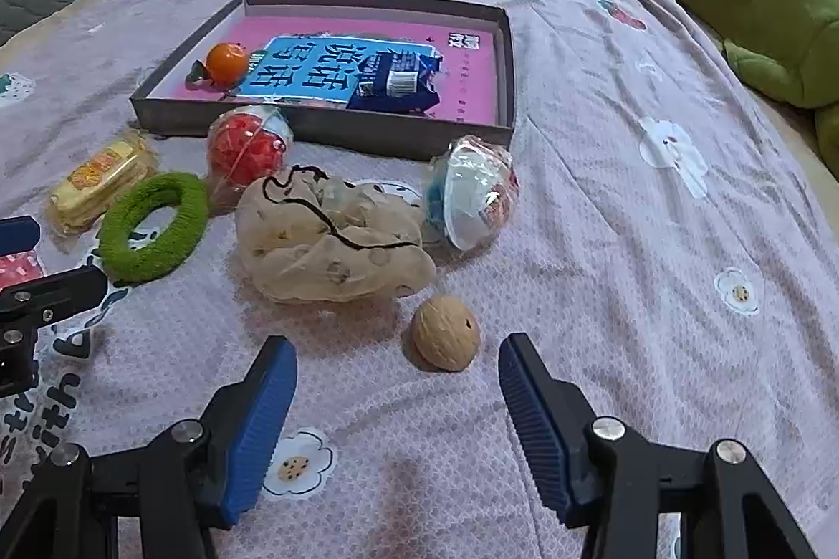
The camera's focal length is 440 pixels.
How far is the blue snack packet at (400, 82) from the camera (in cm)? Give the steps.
Physical span ≈ 5.7 cm
Opposite edges: (357, 81), (432, 84)
Apparent span = √((432 - 357)² + (84 - 81)²) = 75 px
Distance = focal length × physical span / apparent span = 440 × 5.7 / 75 = 33.4 cm
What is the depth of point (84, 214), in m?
0.240
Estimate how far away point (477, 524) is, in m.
0.148
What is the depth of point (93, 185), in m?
0.242
